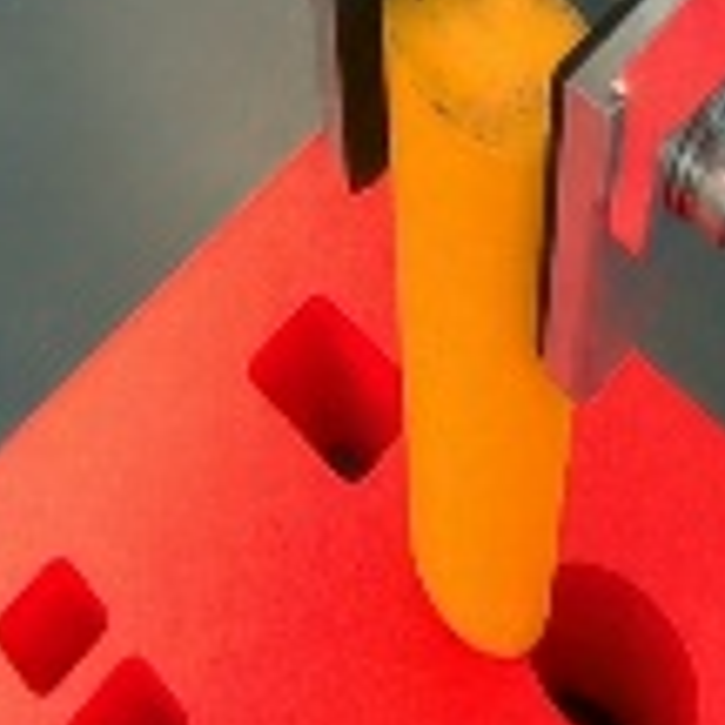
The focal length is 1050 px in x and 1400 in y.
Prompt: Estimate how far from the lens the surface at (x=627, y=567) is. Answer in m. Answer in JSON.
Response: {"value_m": 0.207}

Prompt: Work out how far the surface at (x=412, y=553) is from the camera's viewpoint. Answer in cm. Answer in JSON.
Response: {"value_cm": 20.4}

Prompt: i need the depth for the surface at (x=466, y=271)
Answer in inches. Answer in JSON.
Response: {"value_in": 5.5}

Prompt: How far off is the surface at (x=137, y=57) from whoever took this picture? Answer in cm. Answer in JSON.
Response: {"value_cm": 35.7}

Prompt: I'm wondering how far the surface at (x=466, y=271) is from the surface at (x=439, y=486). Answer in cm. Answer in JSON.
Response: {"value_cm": 4.3}

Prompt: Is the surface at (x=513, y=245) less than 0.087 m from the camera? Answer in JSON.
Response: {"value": false}

